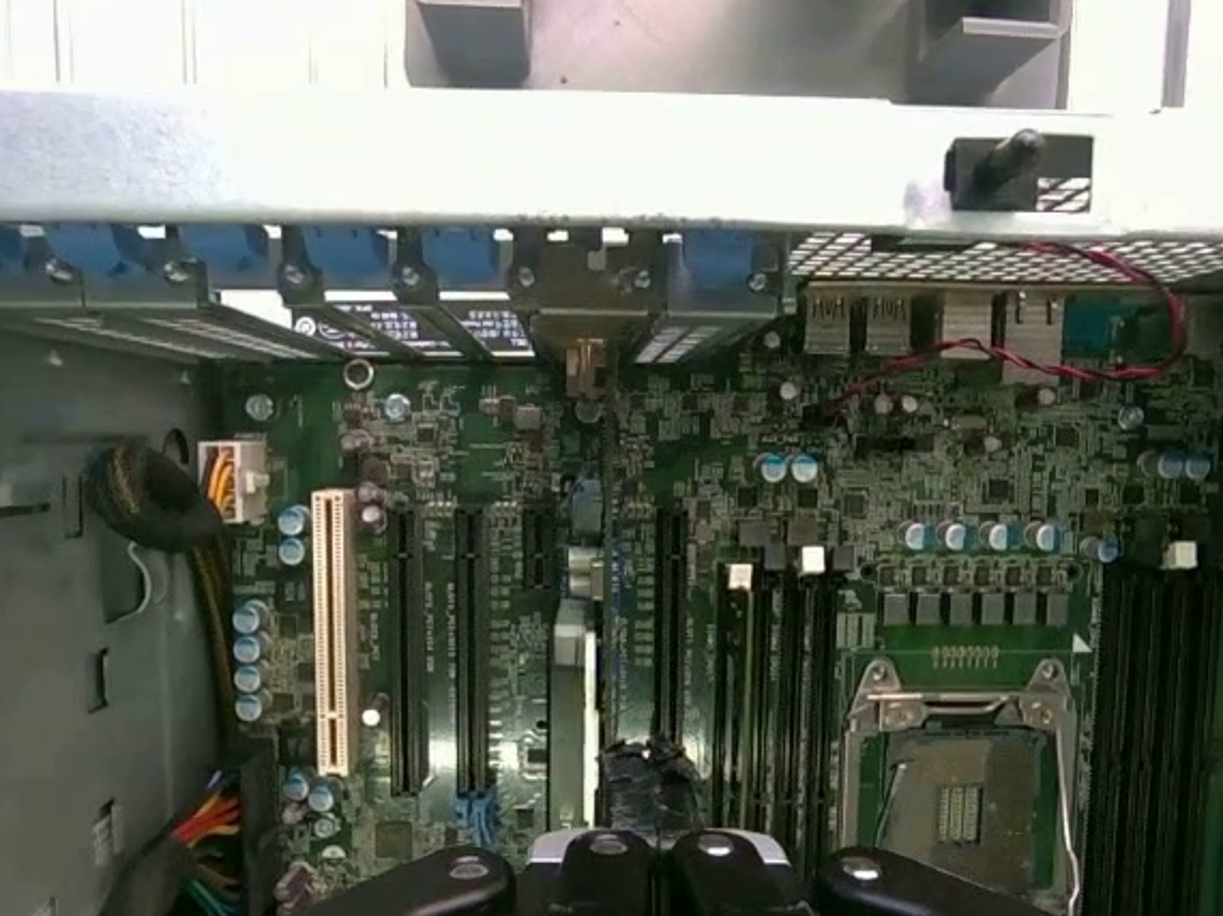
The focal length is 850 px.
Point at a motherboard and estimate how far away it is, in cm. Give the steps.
Position in the image: (711, 591)
Edges: (235, 596), (1108, 604)
Size in pixels = √((1108 − 235)² + (604 − 596)²) = 873 px
Physical size ≈ 27.6 cm
Distance from the camera = focal length × physical size / size in pixels = 850 × 27.6 / 873 = 26.9 cm
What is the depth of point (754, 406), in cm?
26.0
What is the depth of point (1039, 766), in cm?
27.1
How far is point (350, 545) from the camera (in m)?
0.254
